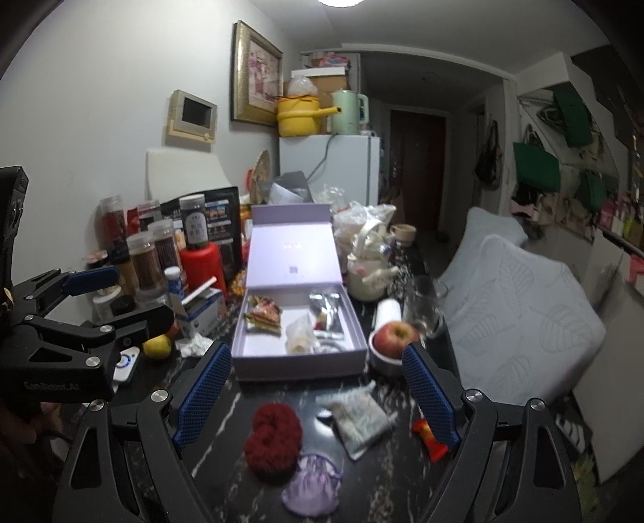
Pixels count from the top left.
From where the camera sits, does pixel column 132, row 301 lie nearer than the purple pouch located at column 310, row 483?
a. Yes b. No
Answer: b
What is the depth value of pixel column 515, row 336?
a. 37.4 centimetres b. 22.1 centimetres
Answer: a
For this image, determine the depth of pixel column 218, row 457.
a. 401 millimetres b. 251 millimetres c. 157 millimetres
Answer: b
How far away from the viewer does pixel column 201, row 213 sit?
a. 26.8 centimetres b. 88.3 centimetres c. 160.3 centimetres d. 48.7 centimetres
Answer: d
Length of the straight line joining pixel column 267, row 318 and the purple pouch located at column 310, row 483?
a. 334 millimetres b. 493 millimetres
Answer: a
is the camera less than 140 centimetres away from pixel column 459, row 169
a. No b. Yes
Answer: a
